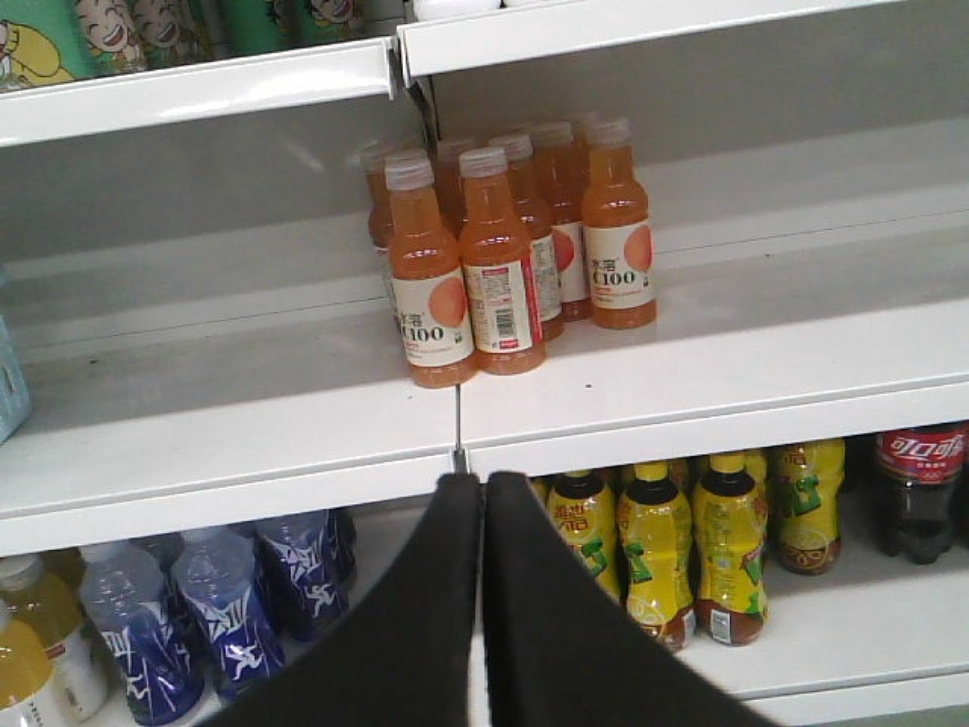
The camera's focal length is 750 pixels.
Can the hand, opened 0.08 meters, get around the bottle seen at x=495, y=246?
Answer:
Yes
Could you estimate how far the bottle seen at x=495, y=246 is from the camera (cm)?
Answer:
Roughly 63.6 centimeters.
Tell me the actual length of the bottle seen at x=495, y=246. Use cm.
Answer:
Best guess, 19.6 centimeters.
